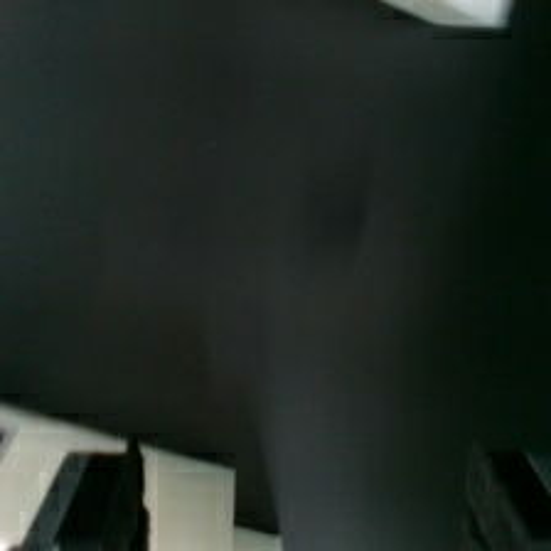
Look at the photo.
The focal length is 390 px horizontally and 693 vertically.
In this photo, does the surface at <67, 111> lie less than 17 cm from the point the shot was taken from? yes
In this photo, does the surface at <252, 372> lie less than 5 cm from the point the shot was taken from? no
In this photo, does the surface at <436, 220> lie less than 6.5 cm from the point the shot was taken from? no
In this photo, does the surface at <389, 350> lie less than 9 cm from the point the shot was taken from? no
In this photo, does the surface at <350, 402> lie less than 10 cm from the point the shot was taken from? no
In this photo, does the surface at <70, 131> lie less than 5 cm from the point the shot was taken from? no
